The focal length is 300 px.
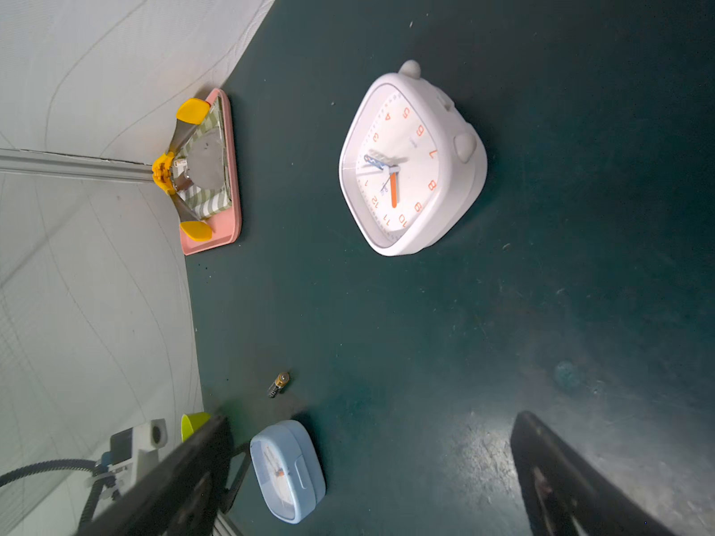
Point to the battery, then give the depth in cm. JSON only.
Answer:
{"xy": [280, 383], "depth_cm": 38.7}

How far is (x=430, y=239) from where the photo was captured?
194 mm

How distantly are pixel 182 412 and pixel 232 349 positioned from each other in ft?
0.958

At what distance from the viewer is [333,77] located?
0.291 meters

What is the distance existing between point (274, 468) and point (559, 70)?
1.365 ft

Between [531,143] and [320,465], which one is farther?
[320,465]

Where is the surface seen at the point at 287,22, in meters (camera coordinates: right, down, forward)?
(-0.081, -0.265, 0.344)

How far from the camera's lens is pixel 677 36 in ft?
0.411

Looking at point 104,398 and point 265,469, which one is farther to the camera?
point 104,398

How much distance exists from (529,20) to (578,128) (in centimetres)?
6.7

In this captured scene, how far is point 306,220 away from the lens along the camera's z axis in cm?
33.7

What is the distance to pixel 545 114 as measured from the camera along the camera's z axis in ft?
0.536

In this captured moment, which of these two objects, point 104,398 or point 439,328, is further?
point 104,398

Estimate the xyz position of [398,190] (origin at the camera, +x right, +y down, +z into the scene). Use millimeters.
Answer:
(27, -47, 194)

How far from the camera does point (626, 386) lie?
146 mm

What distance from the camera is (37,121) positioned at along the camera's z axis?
0.497 meters

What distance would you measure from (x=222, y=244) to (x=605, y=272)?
0.479m

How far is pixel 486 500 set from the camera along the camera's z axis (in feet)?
0.666
